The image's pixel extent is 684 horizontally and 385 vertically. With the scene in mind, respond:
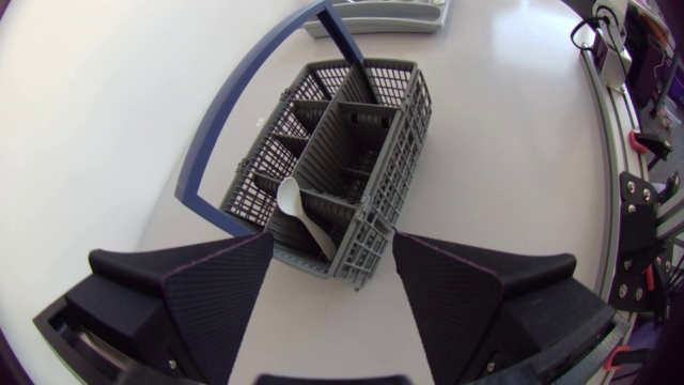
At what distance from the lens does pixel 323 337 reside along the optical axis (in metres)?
0.24

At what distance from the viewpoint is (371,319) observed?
0.23 meters

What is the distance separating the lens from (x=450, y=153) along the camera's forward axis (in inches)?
11.20

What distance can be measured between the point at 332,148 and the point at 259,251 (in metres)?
0.18

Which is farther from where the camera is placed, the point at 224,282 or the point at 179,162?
the point at 179,162

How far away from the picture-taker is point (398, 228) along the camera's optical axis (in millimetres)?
273

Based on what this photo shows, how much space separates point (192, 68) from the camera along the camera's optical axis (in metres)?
0.56

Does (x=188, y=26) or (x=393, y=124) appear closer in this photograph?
(x=393, y=124)

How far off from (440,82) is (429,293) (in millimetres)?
354

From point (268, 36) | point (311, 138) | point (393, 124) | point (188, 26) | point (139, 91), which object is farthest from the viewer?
point (188, 26)

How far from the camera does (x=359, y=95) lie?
277 mm

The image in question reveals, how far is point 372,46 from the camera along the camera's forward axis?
44.9cm

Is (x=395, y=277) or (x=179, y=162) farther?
(x=179, y=162)

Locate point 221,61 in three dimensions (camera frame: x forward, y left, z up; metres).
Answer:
(0.629, 0.336, 0.345)

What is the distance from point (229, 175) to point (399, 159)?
0.35 meters

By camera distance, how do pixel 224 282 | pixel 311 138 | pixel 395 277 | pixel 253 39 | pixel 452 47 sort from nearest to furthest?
pixel 224 282 < pixel 311 138 < pixel 395 277 < pixel 452 47 < pixel 253 39

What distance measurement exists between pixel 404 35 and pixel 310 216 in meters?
0.42

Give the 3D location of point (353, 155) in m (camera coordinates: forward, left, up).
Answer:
(0.290, -0.026, 0.023)

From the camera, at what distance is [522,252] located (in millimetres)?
195

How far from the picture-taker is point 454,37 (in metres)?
0.37

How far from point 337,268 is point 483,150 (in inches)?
9.30

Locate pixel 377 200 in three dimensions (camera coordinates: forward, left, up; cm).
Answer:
(19.7, -3.8, -2.1)

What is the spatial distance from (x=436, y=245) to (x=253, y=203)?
0.735 ft
